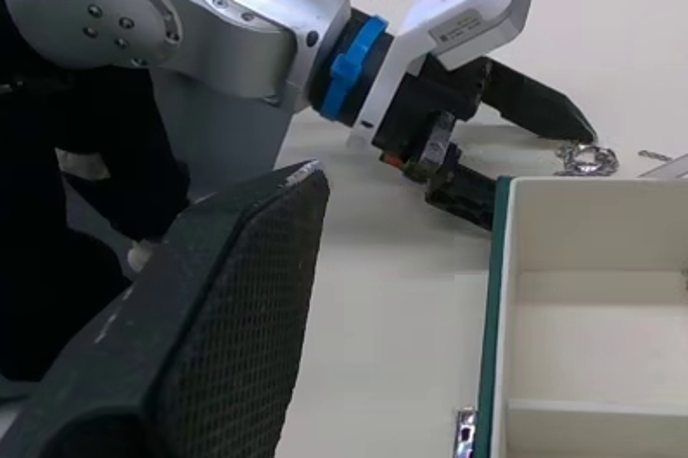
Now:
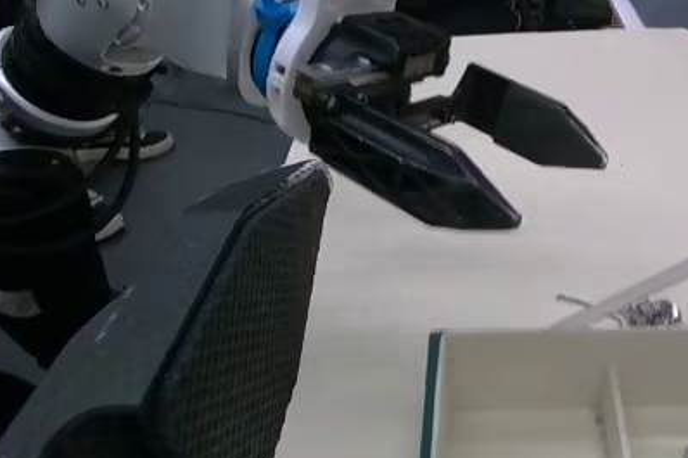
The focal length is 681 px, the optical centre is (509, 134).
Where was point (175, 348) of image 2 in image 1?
on the gripper
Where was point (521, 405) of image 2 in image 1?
[602, 266]
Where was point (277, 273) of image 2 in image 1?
on the gripper
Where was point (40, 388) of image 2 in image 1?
on the gripper
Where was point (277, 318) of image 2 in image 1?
on the gripper
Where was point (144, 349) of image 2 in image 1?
on the gripper
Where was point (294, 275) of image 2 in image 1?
on the gripper
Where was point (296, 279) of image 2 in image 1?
on the gripper
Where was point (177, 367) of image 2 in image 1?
on the gripper
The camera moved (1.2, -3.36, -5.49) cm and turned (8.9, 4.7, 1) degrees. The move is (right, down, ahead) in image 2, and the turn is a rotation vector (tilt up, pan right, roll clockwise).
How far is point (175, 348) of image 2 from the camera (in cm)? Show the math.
In image 1: it moves with the camera, so can't triangulate
Depth: about 6.0 cm
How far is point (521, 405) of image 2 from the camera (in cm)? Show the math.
In image 1: (602, 266)
Lens distortion: small
Corrected for the turn = (602, 266) rotated by (-8.9, -4.7, -1) degrees = (552, 377)
Shift in x = 552 - 521 = 31 px
Pixels from centre = 552 - 509 = 43 px
Depth = (focal length * move right - pixels from centre * move ahead) / shift = (681 * 1.2 - 43 * (-5.49)) / 31 = (817.2 - (-236.07)) / 31 = 1053.27 / 31 = 34.0 cm
